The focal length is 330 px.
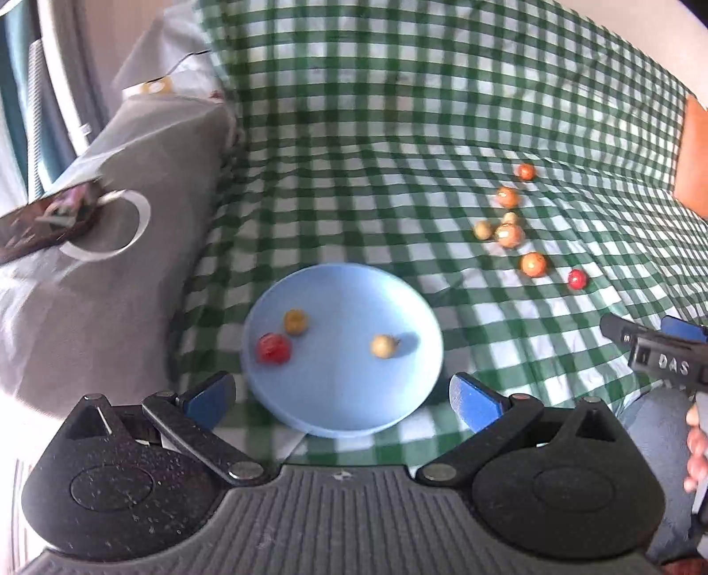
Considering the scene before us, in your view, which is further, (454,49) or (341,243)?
(454,49)

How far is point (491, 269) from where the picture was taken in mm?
423

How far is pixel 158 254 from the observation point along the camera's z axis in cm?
28.0

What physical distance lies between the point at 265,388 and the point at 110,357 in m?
0.138

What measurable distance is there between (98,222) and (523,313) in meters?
0.475

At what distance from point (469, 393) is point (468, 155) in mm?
629

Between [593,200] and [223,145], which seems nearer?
[223,145]

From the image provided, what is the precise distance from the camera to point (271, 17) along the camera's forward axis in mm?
450

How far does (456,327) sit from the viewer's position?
0.358m

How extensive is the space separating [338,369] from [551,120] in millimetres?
759

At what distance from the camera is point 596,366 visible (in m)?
0.322

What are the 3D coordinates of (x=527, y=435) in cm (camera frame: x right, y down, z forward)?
(5.1, 3.9, 7.6)

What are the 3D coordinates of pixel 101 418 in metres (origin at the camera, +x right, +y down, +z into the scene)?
(-0.071, 0.036, 0.072)

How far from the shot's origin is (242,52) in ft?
1.602

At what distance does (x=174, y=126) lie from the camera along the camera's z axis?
1.136 ft

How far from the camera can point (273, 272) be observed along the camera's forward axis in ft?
1.291

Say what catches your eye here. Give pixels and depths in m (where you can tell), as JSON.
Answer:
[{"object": "grey cushion", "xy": [111, 288], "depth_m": 0.219}, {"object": "phone", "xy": [40, 226]}, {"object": "light blue plate", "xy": [345, 398], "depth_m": 0.298}]
